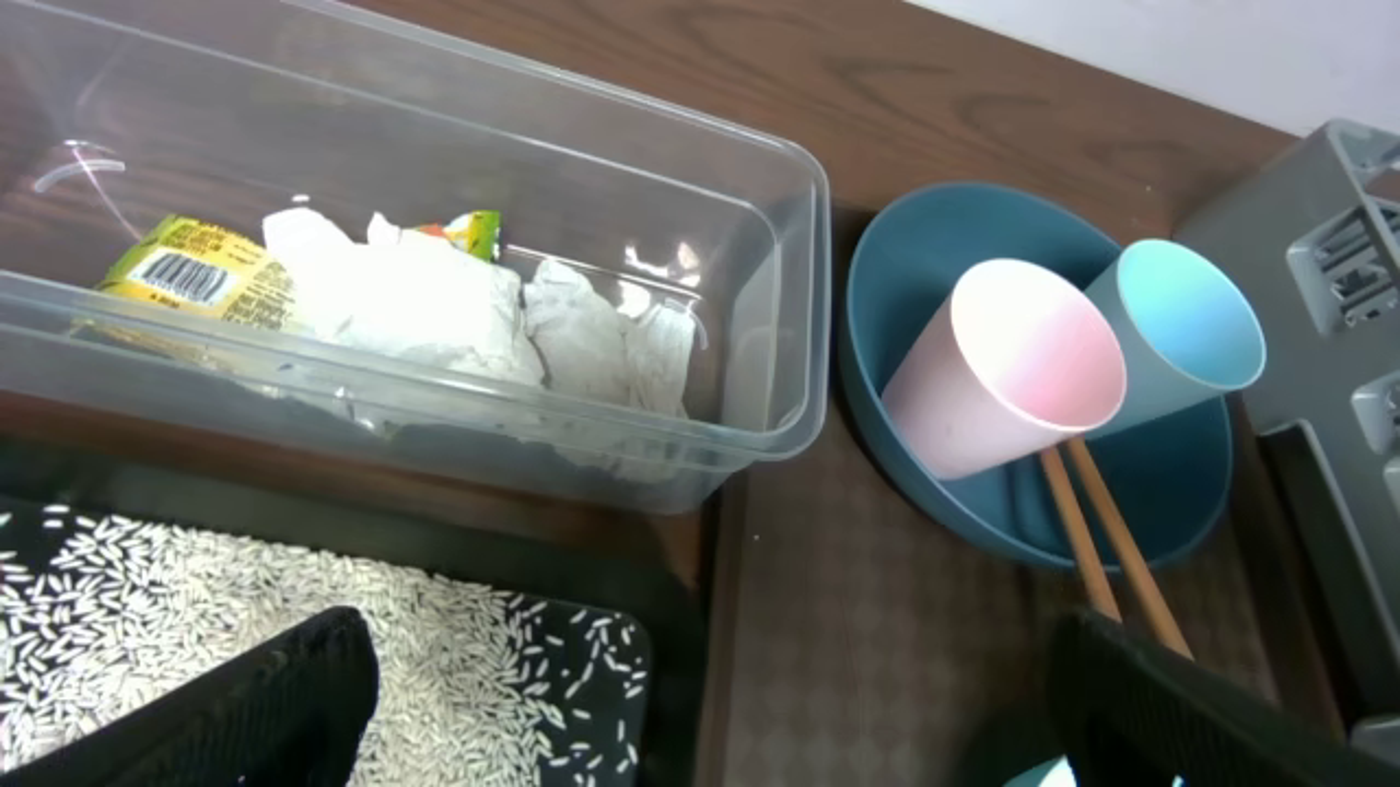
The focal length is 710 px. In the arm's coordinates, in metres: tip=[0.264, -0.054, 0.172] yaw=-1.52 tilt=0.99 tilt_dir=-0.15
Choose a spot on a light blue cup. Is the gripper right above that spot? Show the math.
Light blue cup: pixel (1177, 313)
Where the gripper would land: (552, 726)
Offset right in the picture ≈ 0.265 m
Offset up in the picture ≈ 0.179 m
Picture right, in the arm's axes = (cos(yaw), sin(yaw)) = (cos(-1.52), sin(-1.52)) = (0.051, -0.999)
Picture up, in the arm's axes = (-sin(yaw), cos(yaw)) = (0.999, 0.051)
Move = offset right × picture right + offset up × picture up = 0.265 × (0.051, -0.999) + 0.179 × (0.999, 0.051) = (0.192, -0.256) m
New position = tip + move = (0.264, -0.054) + (0.192, -0.256) = (0.456, -0.310) m
Length of the move = √(0.192² + (-0.256)²) = 0.320 m
Lined up (within 0.02 m)? 0.320 ≥ 0.02, so no
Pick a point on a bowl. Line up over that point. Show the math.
Bowl: pixel (954, 226)
Where the gripper would land: (552, 726)
Offset right in the picture ≈ 0.182 m
Offset up in the picture ≈ 0.244 m
Picture right, in the arm's axes = (cos(yaw), sin(yaw)) = (cos(-1.52), sin(-1.52)) = (0.051, -0.999)
Picture up, in the arm's axes = (-sin(yaw), cos(yaw)) = (0.999, 0.051)
Move = offset right × picture right + offset up × picture up = 0.182 × (0.051, -0.999) + 0.244 × (0.999, 0.051) = (0.253, -0.169) m
New position = tip + move = (0.264, -0.054) + (0.253, -0.169) = (0.517, -0.223) m
Length of the move = √(0.253² + (-0.169)²) = 0.304 m
Lined up before the move (within 0.02 m)? 0.304 ≥ 0.02, so no
